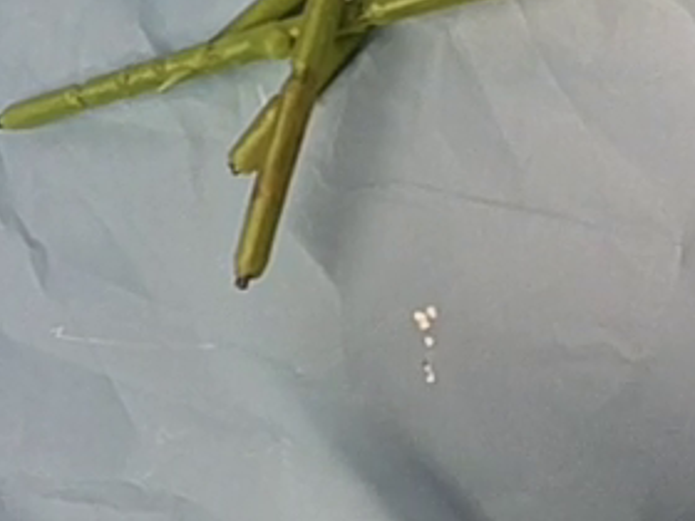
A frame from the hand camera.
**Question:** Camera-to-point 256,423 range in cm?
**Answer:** 14.0

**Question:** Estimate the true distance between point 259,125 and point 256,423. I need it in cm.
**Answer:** 4.9

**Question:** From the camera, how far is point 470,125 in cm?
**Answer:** 11.9

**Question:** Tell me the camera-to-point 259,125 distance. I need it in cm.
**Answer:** 13.1

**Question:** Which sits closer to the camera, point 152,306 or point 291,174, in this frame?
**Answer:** point 291,174

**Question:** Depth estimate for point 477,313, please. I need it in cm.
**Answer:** 12.2

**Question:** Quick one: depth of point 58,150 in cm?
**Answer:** 15.2

